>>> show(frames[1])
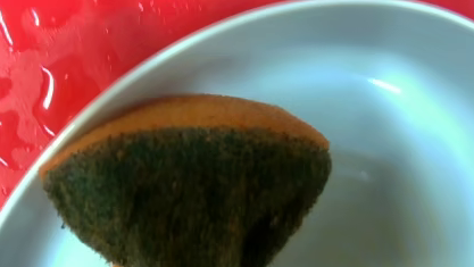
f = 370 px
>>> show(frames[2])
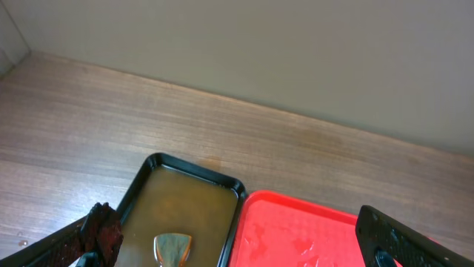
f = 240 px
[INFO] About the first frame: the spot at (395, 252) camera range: 12 cm
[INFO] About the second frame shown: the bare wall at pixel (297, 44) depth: 47 cm
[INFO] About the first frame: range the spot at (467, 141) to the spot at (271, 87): 7 cm
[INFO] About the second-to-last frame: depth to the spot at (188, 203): 7 cm
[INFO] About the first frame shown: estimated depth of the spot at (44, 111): 8 cm
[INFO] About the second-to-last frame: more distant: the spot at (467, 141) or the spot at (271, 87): the spot at (467, 141)
